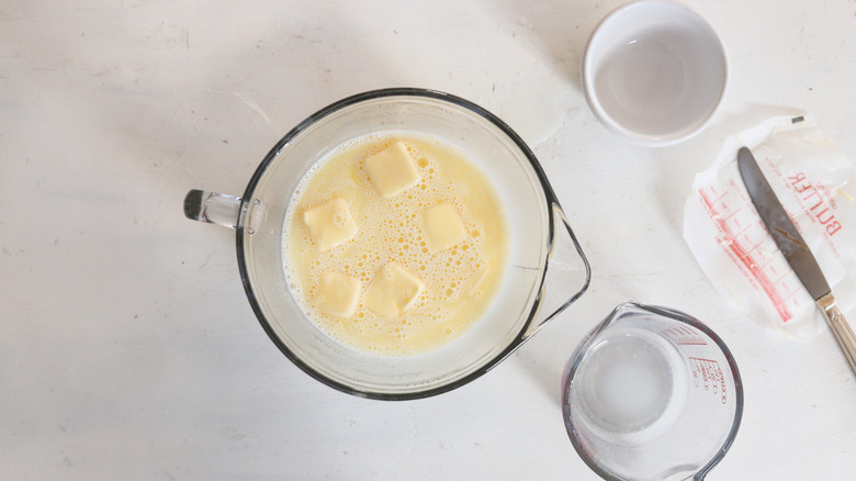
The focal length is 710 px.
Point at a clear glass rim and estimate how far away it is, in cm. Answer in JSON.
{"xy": [331, 110], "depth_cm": 44.9}
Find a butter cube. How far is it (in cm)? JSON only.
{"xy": [393, 291], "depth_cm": 48.9}
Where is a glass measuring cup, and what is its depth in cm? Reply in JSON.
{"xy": [527, 263], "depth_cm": 49.9}
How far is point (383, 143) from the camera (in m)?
0.505
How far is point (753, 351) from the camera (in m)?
0.523
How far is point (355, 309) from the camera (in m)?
0.495
